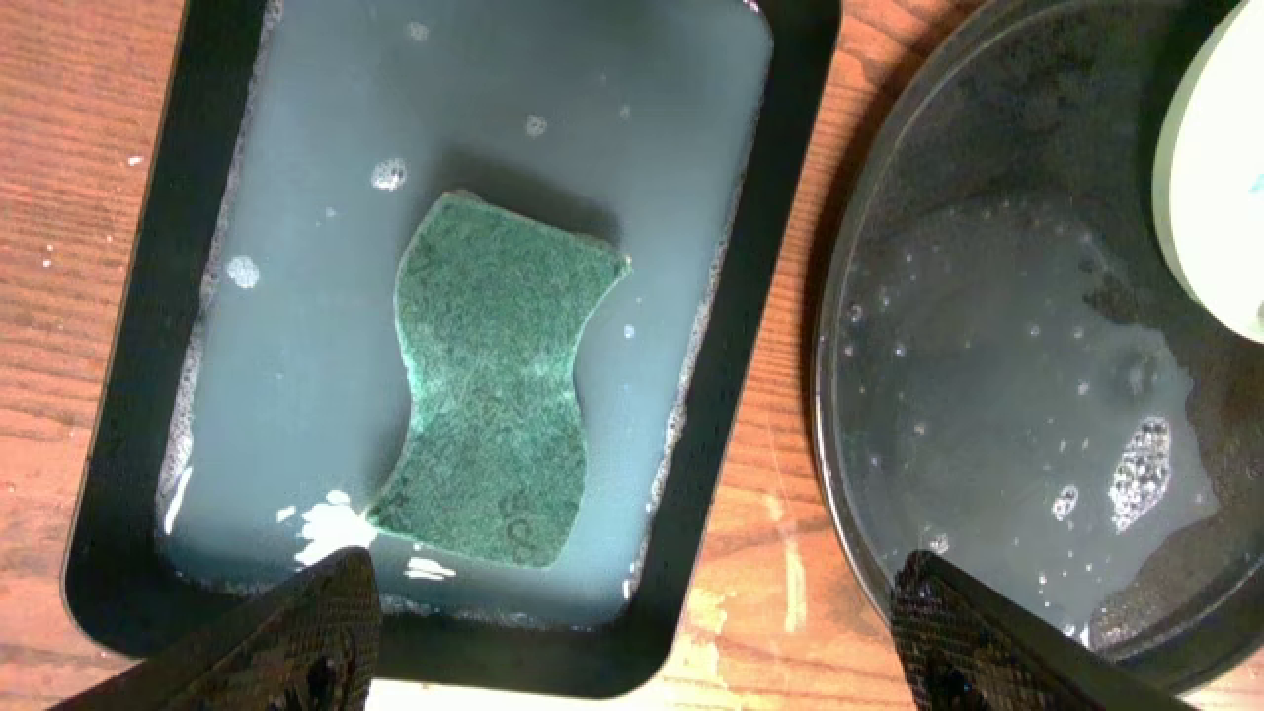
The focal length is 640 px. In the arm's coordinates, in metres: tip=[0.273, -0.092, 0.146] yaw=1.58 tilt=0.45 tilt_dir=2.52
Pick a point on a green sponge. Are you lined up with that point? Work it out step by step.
Green sponge: at (506, 279)
Where the gripper would land: (531, 420)
Error right in the image ≈ -0.009 m
Error up in the image ≈ 0.047 m
Image right, in the arm's axes = (cos(yaw), sin(yaw)) = (cos(1.58), sin(1.58)) = (-0.009, 1.000)
Image up, in the arm's axes = (-sin(yaw), cos(yaw)) = (-1.000, -0.009)
Move = error right × image right + error up × image up = -0.009 × (-0.009, 1.000) + 0.047 × (-1.000, -0.009) = (-0.047, -0.009) m
Target = tip + move = (0.273, -0.092) + (-0.047, -0.009) = (0.226, -0.101) m
Distance to move = √((-0.047)² + (-0.009)²) = 0.048 m
Lined up (within 0.02 m)? 0.048 ≥ 0.02, so no
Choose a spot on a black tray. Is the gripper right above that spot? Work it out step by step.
Black tray: at (133, 605)
Where the gripper would land: (531, 420)
Error right in the image ≈ -0.126 m
Error up in the image ≈ -0.057 m
Image right, in the arm's axes = (cos(yaw), sin(yaw)) = (cos(1.58), sin(1.58)) = (-0.009, 1.000)
Image up, in the arm's axes = (-sin(yaw), cos(yaw)) = (-1.000, -0.009)
Move = error right × image right + error up × image up = -0.126 × (-0.009, 1.000) + (-0.057) × (-1.000, -0.009) = (0.058, -0.125) m
Target = tip + move = (0.273, -0.092) + (0.058, -0.125) = (0.331, -0.217) m
Distance to move = √(0.058² + (-0.125)²) = 0.138 m
Lined up (within 0.02 m)? 0.138 ≥ 0.02, so no
